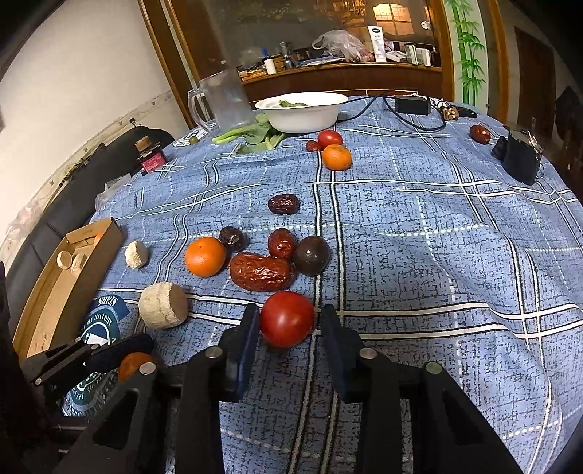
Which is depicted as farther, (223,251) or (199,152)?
(199,152)

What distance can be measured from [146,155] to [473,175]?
565mm

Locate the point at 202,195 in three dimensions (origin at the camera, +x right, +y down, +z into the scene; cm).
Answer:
(-11.0, -7.2, 26.7)

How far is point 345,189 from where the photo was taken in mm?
196

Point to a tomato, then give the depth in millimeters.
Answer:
(287, 319), 109 millimeters

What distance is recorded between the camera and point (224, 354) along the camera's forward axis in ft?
0.252

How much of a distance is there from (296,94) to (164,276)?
387 mm

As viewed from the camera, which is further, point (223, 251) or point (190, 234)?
point (190, 234)

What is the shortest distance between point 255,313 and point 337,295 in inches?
2.21

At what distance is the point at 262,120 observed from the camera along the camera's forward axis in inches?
15.13

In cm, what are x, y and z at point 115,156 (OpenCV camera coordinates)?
(-96.4, -53.0, 88.9)

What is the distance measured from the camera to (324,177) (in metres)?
0.230

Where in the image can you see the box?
(73, 277)

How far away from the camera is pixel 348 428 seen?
84mm

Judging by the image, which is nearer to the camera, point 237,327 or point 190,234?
point 237,327

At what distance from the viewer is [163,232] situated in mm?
238

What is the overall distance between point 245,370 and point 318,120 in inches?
13.03

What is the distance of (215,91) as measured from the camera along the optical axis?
1.099 feet

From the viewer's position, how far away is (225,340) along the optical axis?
0.284 ft

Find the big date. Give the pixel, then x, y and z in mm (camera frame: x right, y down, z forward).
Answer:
[262,272], at (-16, 13, 140)
